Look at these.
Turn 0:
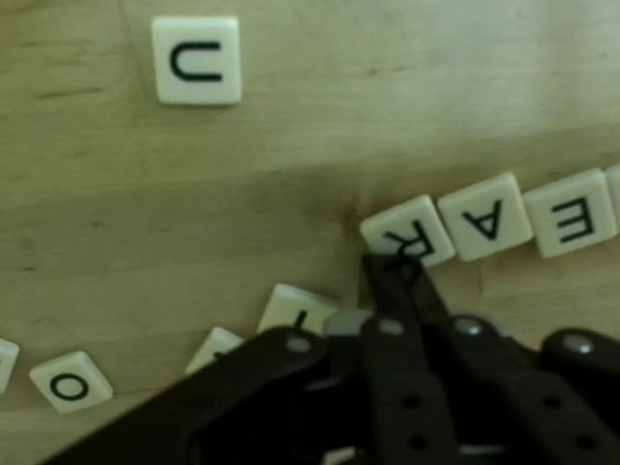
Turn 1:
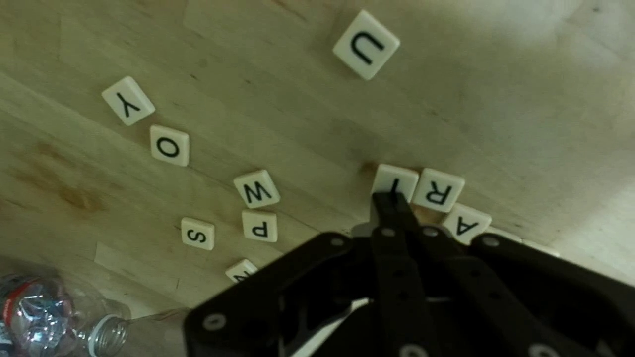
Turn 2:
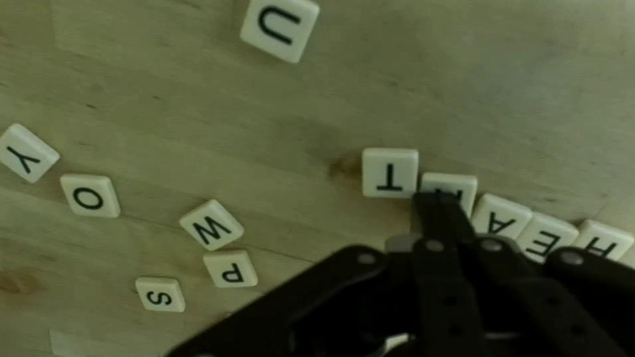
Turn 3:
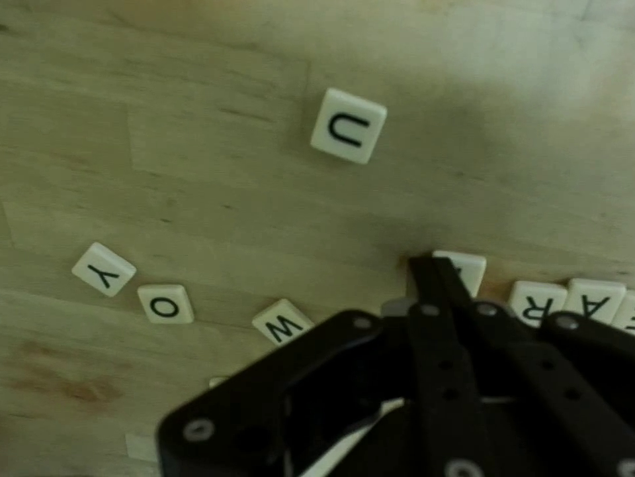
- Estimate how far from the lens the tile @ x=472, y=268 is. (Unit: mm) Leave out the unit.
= 169
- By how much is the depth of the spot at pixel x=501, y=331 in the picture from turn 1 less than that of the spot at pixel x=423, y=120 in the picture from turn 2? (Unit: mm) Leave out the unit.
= 81
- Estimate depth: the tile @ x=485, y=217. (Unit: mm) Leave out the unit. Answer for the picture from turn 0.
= 165
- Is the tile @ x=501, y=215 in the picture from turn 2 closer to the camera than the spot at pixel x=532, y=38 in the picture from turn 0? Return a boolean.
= false
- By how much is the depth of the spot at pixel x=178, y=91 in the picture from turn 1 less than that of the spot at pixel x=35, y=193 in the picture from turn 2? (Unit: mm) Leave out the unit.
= 37
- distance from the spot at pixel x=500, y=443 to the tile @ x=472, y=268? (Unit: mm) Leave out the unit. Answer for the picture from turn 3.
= 93
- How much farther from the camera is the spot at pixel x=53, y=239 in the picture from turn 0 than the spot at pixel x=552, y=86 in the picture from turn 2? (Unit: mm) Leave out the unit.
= 29
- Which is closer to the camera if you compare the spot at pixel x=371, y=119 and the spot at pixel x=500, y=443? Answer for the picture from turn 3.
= spot at pixel x=500, y=443
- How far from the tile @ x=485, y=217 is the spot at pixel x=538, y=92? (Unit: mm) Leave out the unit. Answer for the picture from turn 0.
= 31
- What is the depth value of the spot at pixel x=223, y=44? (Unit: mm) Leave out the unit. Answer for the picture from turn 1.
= 150
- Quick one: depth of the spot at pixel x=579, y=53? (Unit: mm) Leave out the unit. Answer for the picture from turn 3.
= 127
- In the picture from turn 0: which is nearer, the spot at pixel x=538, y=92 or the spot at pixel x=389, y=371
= spot at pixel x=389, y=371
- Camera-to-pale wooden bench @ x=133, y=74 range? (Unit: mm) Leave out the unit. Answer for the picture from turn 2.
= 163
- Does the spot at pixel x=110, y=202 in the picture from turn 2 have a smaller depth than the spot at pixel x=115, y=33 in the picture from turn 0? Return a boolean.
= false
